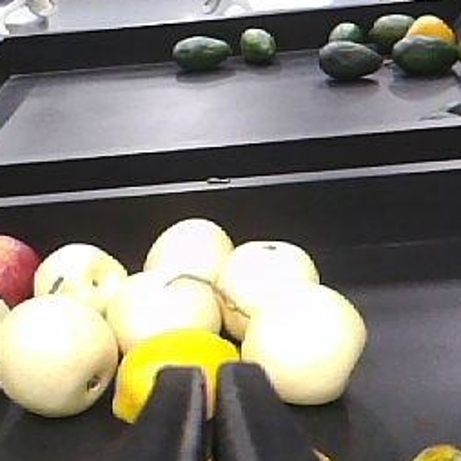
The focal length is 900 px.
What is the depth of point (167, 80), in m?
1.480
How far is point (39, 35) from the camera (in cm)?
160.1
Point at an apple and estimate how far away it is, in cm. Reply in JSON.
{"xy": [55, 347], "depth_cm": 59.9}
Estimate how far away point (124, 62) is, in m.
1.621
